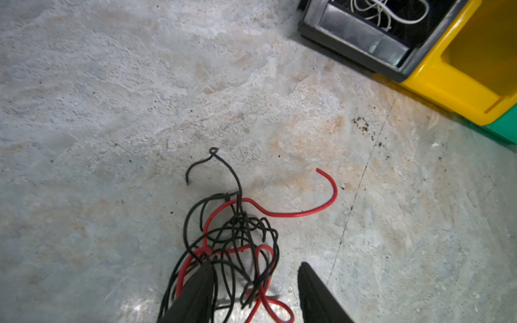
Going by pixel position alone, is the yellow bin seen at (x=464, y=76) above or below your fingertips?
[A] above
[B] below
A
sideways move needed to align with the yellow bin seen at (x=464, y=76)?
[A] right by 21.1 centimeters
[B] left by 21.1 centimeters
A
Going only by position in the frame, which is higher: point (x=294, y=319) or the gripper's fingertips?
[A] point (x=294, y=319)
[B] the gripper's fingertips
B
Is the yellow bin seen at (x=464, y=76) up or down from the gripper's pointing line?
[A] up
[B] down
A
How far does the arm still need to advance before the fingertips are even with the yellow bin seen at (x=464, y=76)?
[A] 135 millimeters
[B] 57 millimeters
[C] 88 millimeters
A
